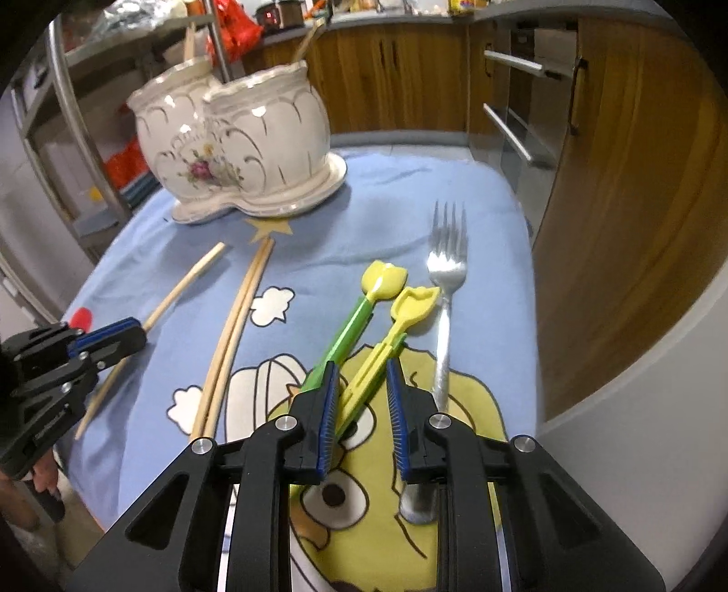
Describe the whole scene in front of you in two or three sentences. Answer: I'm looking at a surface covered with a blue cartoon-print cloth in a kitchen with wooden cabinets. On the cloth are a fork, wooden chopsticks, green and yellow plastic utensils, and a white ceramic double utensil holder with a floral design. Black gripper jaws are at the bottom of my view, and another gripper is at the left.
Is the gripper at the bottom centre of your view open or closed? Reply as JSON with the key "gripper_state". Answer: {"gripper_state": "open"}
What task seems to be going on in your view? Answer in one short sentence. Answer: Utensils seem to be getting picked up from the cloth, perhaps to go in the ceramic holder.
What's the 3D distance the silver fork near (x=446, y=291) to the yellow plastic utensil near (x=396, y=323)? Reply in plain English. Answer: roughly 37 millimeters
